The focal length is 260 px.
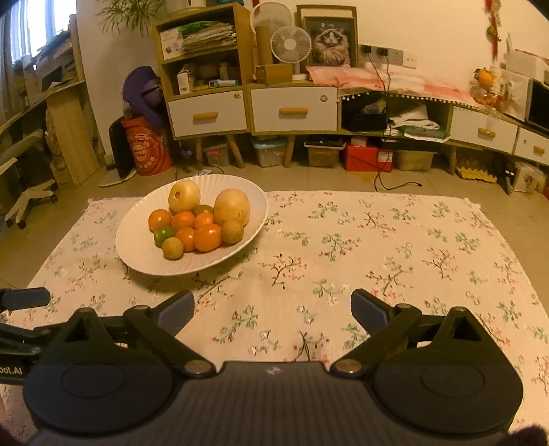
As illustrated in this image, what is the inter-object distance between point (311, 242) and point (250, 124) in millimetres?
898

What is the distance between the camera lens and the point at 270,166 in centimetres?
122.1

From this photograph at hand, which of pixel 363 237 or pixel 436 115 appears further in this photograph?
pixel 436 115

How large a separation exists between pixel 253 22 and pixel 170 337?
4.358 ft

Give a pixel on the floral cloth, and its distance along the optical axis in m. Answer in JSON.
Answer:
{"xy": [377, 247], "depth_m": 0.299}

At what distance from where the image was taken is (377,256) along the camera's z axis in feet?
0.944

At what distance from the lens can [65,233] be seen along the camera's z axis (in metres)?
0.981

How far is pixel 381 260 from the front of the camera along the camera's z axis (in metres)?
0.283

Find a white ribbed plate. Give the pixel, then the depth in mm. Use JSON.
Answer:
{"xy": [137, 254], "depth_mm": 286}

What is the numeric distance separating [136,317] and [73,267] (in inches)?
13.73

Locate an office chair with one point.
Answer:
(21,192)

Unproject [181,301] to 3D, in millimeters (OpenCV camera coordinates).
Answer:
(-43, 32, 113)

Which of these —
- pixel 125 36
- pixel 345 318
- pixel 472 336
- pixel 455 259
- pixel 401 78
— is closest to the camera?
pixel 472 336

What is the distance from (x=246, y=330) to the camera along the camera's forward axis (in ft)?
0.753

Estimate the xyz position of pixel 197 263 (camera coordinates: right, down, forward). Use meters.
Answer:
(-0.079, 0.033, 0.263)

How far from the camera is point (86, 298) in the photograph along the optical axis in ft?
0.875

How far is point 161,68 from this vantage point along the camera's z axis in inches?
35.57

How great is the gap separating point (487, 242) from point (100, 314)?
545 mm

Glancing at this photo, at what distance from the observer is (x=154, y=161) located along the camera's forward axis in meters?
1.267

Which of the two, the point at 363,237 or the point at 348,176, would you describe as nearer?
the point at 363,237
